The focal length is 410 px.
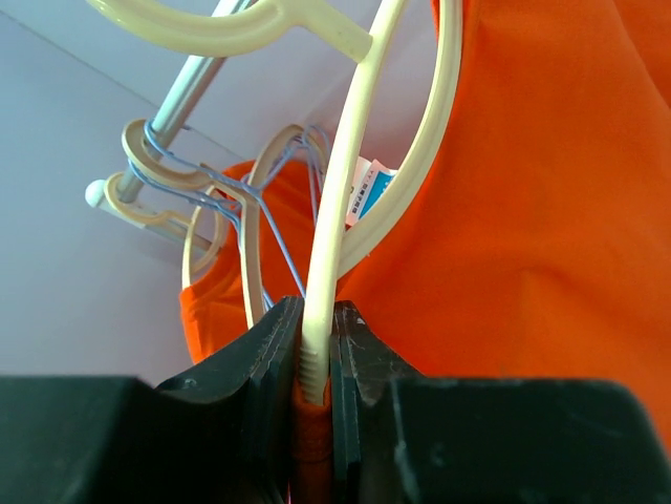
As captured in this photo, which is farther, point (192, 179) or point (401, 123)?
point (401, 123)

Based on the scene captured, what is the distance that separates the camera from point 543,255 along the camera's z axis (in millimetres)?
187

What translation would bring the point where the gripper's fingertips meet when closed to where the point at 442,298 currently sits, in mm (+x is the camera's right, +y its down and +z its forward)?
(55, 1, 34)

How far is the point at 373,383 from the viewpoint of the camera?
0.236ft

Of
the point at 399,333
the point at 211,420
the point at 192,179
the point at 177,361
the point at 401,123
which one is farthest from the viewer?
the point at 401,123

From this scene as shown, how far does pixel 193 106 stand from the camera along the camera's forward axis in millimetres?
309

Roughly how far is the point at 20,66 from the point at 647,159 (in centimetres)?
60.9

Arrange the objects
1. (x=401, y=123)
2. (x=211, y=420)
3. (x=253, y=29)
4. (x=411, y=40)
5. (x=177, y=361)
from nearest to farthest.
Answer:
1. (x=211, y=420)
2. (x=253, y=29)
3. (x=411, y=40)
4. (x=177, y=361)
5. (x=401, y=123)

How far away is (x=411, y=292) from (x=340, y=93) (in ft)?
1.36

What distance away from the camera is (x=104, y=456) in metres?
0.03

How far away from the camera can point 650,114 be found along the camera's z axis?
183mm

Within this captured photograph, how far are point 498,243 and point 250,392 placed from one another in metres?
0.15

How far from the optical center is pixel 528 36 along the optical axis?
0.17 m

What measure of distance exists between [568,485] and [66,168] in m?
0.56

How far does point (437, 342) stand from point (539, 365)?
0.05 meters

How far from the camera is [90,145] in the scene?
0.50 m

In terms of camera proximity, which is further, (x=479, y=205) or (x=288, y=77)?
(x=288, y=77)

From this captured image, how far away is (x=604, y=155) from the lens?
0.19 meters

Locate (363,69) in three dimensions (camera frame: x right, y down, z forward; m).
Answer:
(0.009, -0.056, 0.120)

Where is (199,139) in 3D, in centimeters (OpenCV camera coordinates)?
(-19.8, -18.0, 61.6)

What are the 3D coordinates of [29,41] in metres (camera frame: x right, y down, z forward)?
(-0.361, -0.260, 0.486)

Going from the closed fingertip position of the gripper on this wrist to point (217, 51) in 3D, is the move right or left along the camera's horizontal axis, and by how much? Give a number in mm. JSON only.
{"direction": "left", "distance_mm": 24}

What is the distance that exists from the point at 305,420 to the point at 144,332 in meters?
0.44

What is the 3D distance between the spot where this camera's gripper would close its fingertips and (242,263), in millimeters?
234

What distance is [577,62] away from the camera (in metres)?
0.18

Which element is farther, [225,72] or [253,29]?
[225,72]

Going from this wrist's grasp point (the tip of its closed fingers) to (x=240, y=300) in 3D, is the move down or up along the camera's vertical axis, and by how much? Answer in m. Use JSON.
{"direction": "down", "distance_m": 0.025}
